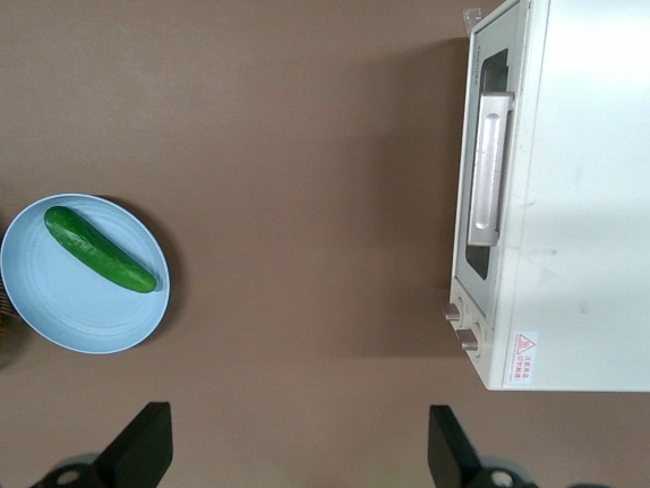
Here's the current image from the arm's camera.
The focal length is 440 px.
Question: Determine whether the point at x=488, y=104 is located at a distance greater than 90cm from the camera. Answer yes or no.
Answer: no

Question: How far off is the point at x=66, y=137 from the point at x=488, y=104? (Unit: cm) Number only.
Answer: 50.9

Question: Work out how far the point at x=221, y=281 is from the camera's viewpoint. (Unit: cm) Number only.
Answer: 60.9

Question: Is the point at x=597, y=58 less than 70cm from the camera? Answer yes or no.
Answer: yes

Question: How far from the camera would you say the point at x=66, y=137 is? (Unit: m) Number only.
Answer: 0.564

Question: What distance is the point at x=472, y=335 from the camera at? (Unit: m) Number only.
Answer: 0.455

